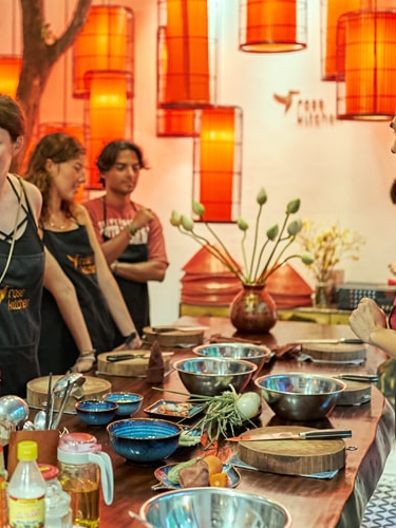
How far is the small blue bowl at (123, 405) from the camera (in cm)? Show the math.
Edge pixels: (104, 399), (143, 399)
Physical size: about 10.9 cm
Size in pixels = 143 - 104 = 39 px
Focal length: about 870 px
Depth = focal length * physical size / size in pixels = 870 * 10.9 / 39 = 243.2 cm
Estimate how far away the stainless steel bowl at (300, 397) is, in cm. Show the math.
Edge pixels: (255, 381), (345, 389)
Physical size: about 25.4 cm
Size in pixels = sqrt((345 - 255)^2 + (389 - 381)^2) = 90 px
Depth = focal length * physical size / size in pixels = 870 * 25.4 / 90 = 245.5 cm
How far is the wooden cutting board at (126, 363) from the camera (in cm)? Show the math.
Edge pixels: (96, 361), (148, 364)
Physical size: about 18.2 cm
Size in pixels = sqrt((148 - 96)^2 + (364 - 361)^2) = 52 px
Depth = focal length * physical size / size in pixels = 870 * 18.2 / 52 = 304.5 cm
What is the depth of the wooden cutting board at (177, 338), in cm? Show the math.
Edge pixels: (143, 336), (205, 336)
Physical size: about 26.7 cm
Size in pixels = 205 - 143 = 62 px
Depth = focal length * physical size / size in pixels = 870 * 26.7 / 62 = 374.7 cm
